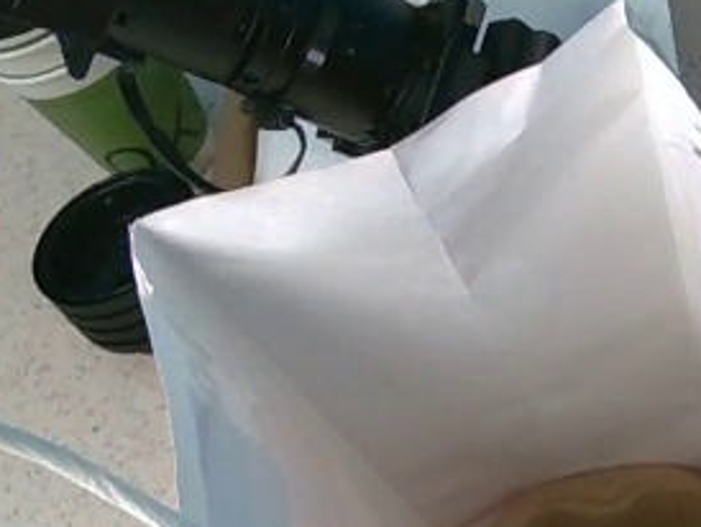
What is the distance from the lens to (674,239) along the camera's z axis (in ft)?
0.82

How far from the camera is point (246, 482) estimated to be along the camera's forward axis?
7.84 inches

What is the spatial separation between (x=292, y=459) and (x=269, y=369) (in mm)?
23

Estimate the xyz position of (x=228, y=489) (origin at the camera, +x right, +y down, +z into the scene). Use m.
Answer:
(-0.023, 0.043, 0.190)

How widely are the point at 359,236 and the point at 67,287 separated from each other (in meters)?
0.34

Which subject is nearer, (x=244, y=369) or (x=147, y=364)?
(x=244, y=369)

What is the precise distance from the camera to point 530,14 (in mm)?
535

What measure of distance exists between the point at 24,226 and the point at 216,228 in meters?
0.47

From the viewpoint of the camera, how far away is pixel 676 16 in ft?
1.81

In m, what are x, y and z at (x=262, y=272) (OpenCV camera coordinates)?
(-0.018, 0.003, 0.222)

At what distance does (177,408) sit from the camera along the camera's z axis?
188mm

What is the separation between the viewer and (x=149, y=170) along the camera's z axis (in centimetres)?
55.6

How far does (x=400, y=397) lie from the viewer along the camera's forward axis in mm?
277

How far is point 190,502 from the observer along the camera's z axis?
0.17m

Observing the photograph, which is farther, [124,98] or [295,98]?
[124,98]

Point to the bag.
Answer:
(451,269)

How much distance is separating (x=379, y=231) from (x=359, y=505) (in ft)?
0.30
